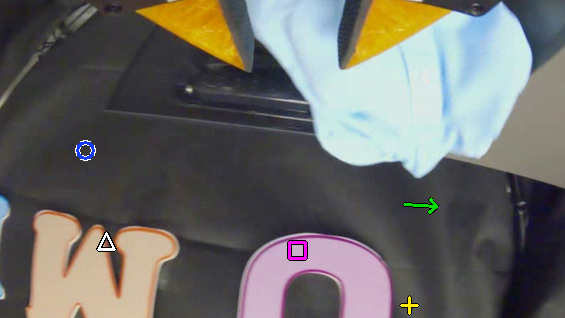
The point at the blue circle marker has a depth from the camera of 16 in.
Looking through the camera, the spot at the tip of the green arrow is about 18 in away.
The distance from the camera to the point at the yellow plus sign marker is 15 in.
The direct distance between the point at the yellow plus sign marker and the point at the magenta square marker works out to 9 in.
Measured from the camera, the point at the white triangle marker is 14 in away.
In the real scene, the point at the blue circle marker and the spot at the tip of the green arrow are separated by 27 in, point to point.
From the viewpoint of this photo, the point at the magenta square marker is 16 in away.
